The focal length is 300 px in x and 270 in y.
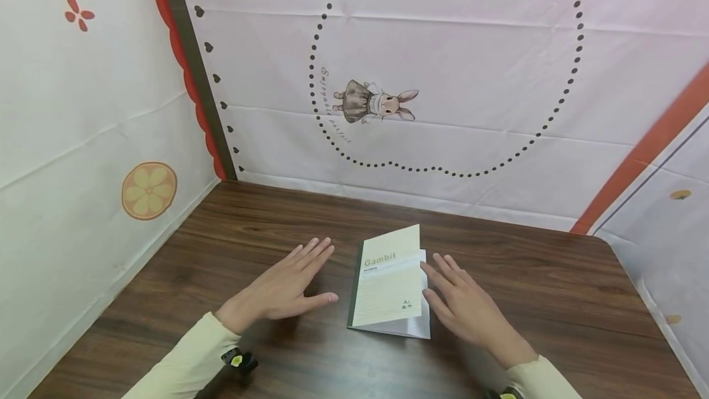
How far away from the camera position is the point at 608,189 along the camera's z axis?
0.64m

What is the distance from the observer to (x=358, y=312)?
519 mm

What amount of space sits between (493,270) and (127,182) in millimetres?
736

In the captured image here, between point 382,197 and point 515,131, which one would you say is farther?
point 382,197

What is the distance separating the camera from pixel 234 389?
432mm

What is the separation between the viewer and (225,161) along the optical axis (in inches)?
30.43

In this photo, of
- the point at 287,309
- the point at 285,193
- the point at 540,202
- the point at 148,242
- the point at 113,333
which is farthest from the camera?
the point at 285,193

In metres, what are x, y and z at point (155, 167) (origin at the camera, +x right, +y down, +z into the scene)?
(-0.396, -0.070, 0.582)

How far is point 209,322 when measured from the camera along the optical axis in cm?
38.4

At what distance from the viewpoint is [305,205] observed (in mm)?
758

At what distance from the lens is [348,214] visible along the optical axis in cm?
73.2

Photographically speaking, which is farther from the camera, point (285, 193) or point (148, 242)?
point (285, 193)

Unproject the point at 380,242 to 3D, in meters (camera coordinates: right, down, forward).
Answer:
(0.054, 0.098, 0.613)

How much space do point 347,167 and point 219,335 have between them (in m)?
0.48

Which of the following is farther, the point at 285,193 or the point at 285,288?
the point at 285,193

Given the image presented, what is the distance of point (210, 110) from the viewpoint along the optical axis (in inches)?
26.36

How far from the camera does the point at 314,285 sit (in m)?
0.57

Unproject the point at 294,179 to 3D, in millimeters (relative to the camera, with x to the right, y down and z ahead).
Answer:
(-158, -59, 779)

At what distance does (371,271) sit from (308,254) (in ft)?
0.46

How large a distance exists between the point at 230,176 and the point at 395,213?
0.46m

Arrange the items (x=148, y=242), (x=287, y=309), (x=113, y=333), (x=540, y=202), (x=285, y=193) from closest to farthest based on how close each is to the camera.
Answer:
(x=287, y=309) → (x=113, y=333) → (x=148, y=242) → (x=540, y=202) → (x=285, y=193)

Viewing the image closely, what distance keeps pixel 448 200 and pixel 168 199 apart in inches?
25.39

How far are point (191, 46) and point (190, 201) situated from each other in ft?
1.21
